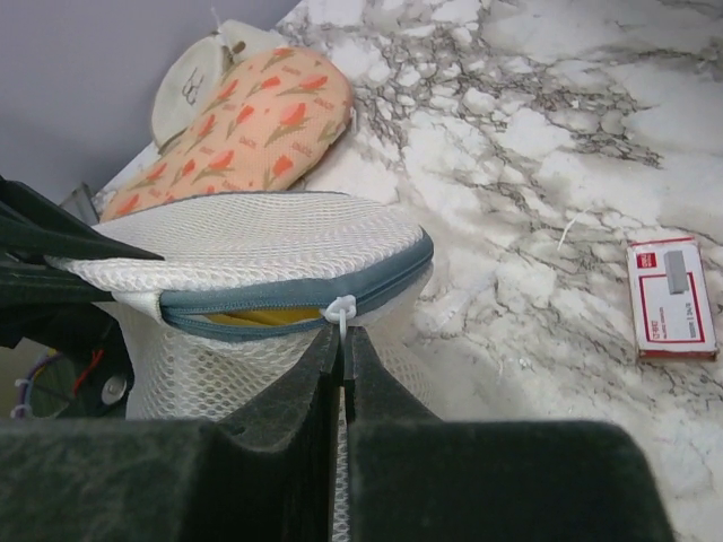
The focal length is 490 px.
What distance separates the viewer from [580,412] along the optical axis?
0.275 metres

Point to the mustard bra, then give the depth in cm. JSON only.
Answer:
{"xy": [267, 320], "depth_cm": 15.1}

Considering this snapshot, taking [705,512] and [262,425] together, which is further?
[705,512]

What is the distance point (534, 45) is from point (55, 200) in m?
0.648

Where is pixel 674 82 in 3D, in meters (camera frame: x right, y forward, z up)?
(0.230, 0.354, 0.138)

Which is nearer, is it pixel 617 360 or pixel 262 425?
pixel 262 425

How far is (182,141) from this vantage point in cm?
53.8

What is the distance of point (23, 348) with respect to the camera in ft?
1.823

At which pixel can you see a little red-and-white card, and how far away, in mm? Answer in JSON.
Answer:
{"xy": [670, 296], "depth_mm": 270}

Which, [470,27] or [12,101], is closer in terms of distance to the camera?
[470,27]

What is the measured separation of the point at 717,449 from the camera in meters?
0.240

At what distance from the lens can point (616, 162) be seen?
343 millimetres

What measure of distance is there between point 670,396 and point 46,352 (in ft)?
1.889

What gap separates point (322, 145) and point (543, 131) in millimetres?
197

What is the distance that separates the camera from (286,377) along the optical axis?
0.101m

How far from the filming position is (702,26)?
1.206ft

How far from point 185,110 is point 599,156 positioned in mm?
480

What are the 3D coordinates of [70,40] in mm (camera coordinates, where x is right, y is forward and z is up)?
(-356, 597, 282)

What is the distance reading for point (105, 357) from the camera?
0.478 meters
